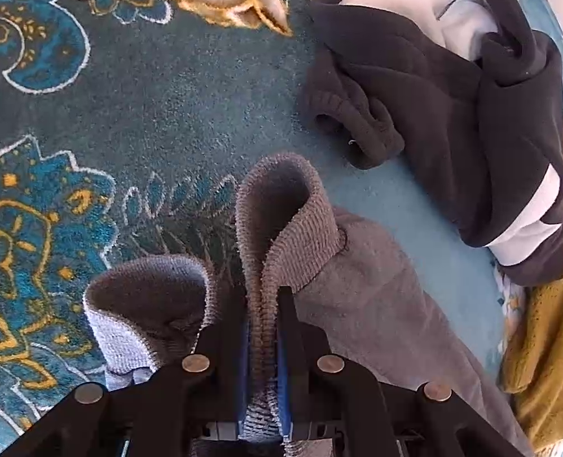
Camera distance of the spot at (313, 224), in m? 0.135
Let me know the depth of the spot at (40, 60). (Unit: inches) 5.6
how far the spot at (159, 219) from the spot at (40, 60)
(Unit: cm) 11.7
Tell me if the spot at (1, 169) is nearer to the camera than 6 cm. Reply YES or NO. NO.
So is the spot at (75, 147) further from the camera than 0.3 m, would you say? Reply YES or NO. NO.
